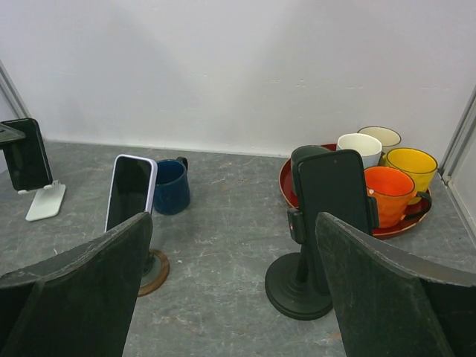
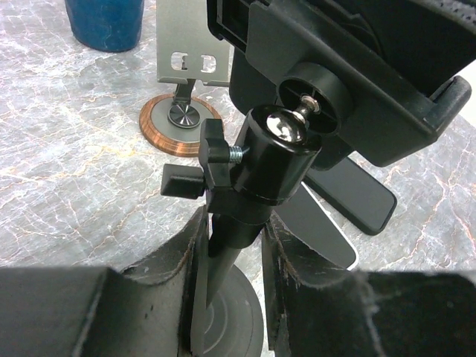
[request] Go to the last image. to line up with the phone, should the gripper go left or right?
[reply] right
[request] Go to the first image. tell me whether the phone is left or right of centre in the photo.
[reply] left
